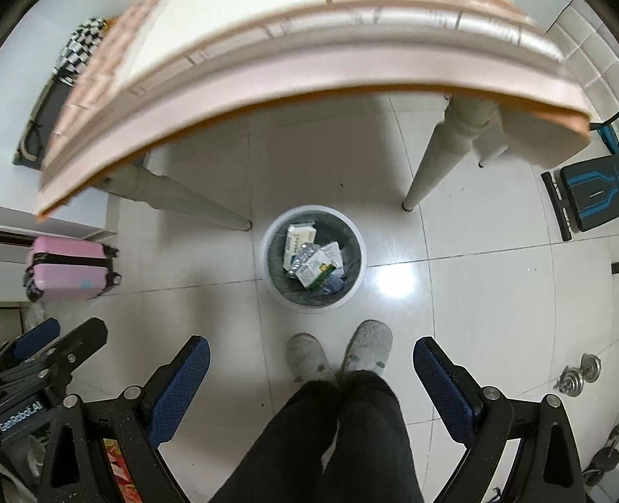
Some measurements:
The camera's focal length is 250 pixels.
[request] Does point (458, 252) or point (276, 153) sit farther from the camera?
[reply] point (276, 153)
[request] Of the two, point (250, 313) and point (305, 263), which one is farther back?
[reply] point (250, 313)
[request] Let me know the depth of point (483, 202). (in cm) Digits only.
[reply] 74.7
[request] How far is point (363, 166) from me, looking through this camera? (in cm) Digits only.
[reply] 83.3
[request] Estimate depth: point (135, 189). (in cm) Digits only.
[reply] 34.6
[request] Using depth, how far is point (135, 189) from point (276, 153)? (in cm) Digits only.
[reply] 63.5
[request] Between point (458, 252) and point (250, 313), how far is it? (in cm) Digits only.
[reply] 73.6
